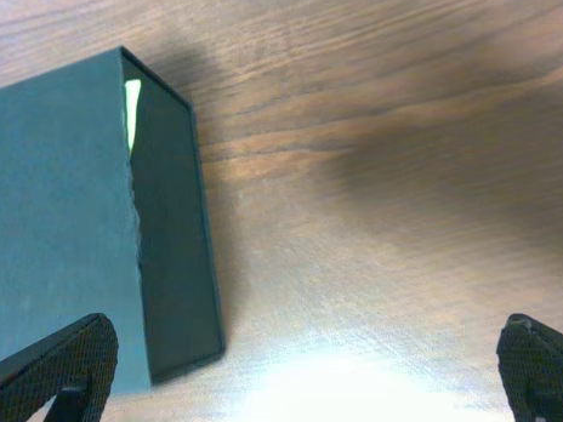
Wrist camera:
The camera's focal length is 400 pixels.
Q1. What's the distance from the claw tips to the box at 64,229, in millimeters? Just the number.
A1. 168

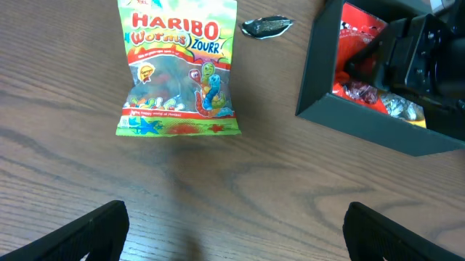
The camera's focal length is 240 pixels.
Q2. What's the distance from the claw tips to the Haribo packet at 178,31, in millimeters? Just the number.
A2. 250

